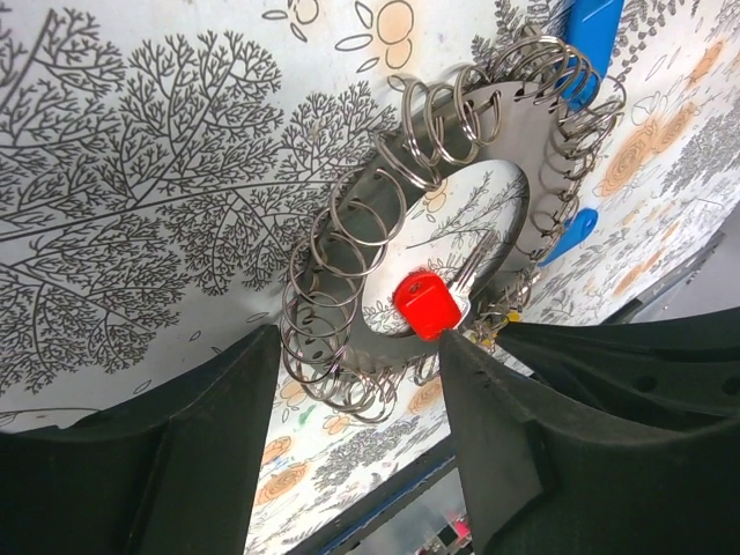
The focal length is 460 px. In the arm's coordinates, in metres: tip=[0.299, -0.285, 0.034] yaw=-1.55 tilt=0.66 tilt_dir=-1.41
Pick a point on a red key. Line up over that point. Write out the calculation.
Red key: pixel (422, 297)
Spot straight below the gripper: (337, 315)
Offset right in the image ≈ 0.042 m
Offset up in the image ≈ -0.019 m, ignoring height (the point only appears above the landing spot because of the viewpoint)
Image right, in the arm's axes = (cos(yaw), sin(yaw)) = (cos(-1.55), sin(-1.55)) = (0.021, -1.000)
Image up, in the arm's axes = (-sin(yaw), cos(yaw)) = (1.000, 0.021)
Move = offset right × image right + offset up × image up = 0.042 × (0.021, -1.000) + (-0.019) × (1.000, 0.021) = (-0.018, -0.042) m
Goal = tip + move = (0.299, -0.285) + (-0.018, -0.042) = (0.281, -0.327) m
Length of the move = √((-0.018)² + (-0.042)²) = 0.046 m
Lined up before moving (within 0.02 m)? 0.046 ≥ 0.02, so no
